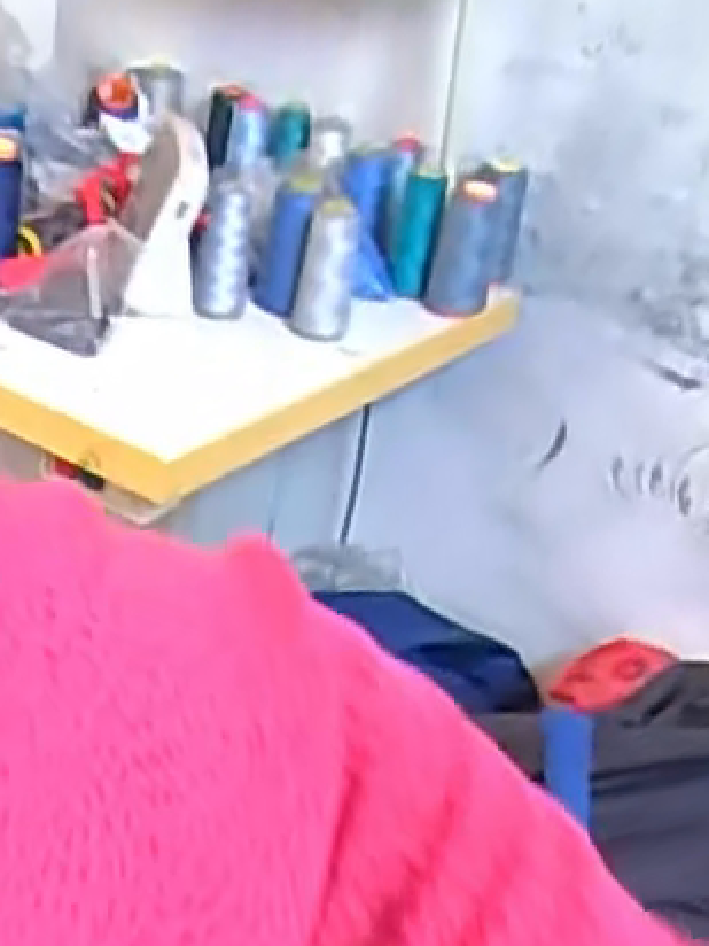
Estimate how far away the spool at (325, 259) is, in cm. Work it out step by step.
Edges: (345, 197), (313, 341)
True size: about 12.4 cm
Size in pixels = sqrt((345 - 313)^2 + (341 - 197)^2) = 148 px
Focal length: about 1430 px
Depth = focal length * true size / size in pixels = 1430 * 12.4 / 148 = 119.8 cm
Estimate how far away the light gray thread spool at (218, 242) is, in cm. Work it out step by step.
Edges: (223, 179), (223, 321)
True size: about 11.9 cm
Size in pixels = 321 - 179 = 142 px
Depth = focal length * true size / size in pixels = 1430 * 11.9 / 142 = 119.8 cm
